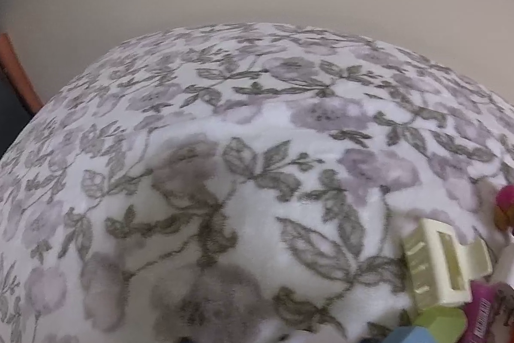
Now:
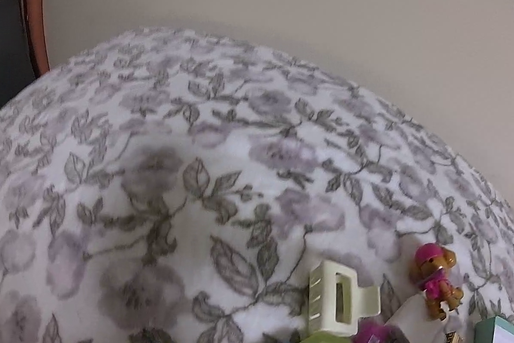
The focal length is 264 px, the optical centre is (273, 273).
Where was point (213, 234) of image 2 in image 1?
[279, 215]
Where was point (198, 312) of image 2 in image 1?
[284, 314]
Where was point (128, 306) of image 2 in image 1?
[191, 324]
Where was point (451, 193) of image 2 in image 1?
[502, 131]
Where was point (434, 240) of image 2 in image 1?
[505, 182]
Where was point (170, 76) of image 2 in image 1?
[175, 69]
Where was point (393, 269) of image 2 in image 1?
[480, 219]
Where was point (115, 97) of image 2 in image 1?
[121, 103]
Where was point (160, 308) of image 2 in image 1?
[234, 318]
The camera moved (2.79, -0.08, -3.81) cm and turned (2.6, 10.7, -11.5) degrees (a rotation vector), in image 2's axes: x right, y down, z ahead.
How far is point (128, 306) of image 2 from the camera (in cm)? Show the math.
Match in image 1: (191, 324)
Lens distortion: too large to triangulate
Estimated depth ≈ 17.5 cm
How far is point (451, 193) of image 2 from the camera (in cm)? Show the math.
Match in image 1: (502, 131)
Lens distortion: too large to triangulate
Estimated depth ≈ 30.7 cm
